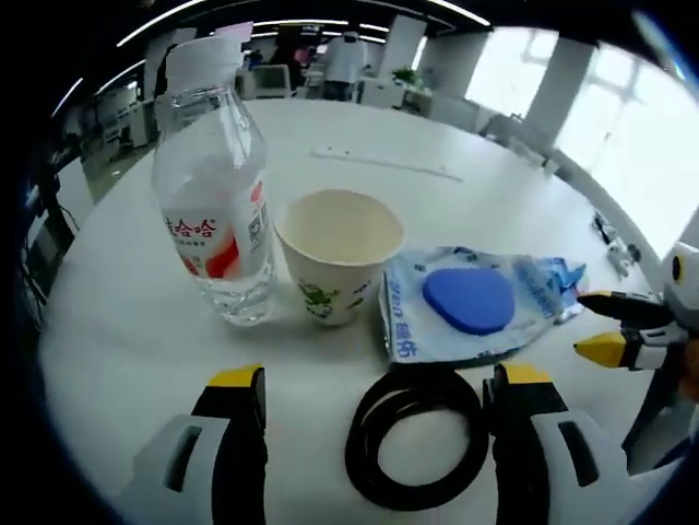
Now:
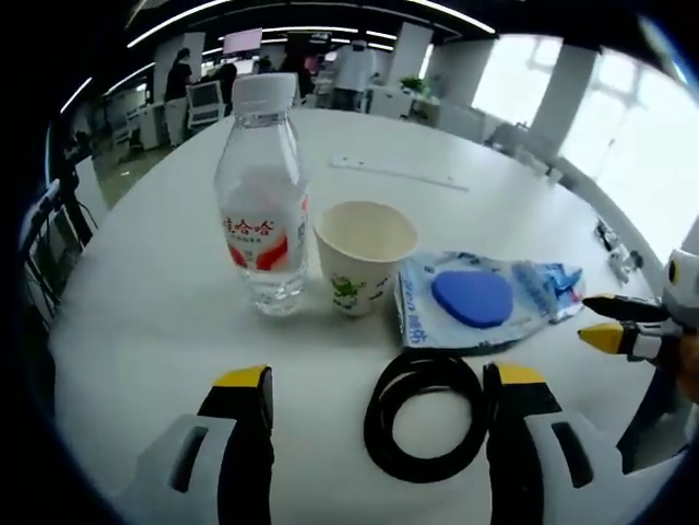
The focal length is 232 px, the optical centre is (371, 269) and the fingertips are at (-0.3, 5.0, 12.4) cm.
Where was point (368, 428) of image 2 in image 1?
[350, 456]
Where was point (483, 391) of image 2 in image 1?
[482, 408]
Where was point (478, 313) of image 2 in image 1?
[476, 317]
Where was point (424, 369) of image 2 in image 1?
[414, 387]
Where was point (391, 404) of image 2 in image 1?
[376, 428]
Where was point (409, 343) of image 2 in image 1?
[396, 358]
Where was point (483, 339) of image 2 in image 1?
[482, 349]
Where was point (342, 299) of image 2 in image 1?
[315, 307]
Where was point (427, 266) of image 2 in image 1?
[418, 264]
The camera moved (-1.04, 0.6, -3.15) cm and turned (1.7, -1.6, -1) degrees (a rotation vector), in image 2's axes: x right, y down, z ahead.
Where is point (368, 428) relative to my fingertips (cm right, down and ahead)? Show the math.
Match in image 1: (350, 456)
Lens distortion: too large to triangulate
Depth by eye ≈ 13.9 cm
Right of the camera ≈ -0.2 cm
Down from the camera ≈ 11.4 cm
From the fingertips = (right, down, depth) - fingertips = (-0.2, 11.4, 13.9) - (-0.3, 5.0, 12.4) = (0.1, 6.4, 1.5) cm
Between the fingers? no
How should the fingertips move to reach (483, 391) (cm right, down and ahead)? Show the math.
Match in image 1: (482, 408)
Lens distortion: too large to triangulate
Depth by eye ≈ 16.4 cm
Right of the camera ≈ 9.6 cm
Down from the camera ≈ 10.4 cm
From the fingertips = (right, down, depth) - fingertips = (9.6, 10.4, 16.4) - (-0.3, 5.0, 12.4) = (9.9, 5.4, 4.0) cm
Between the fingers? no
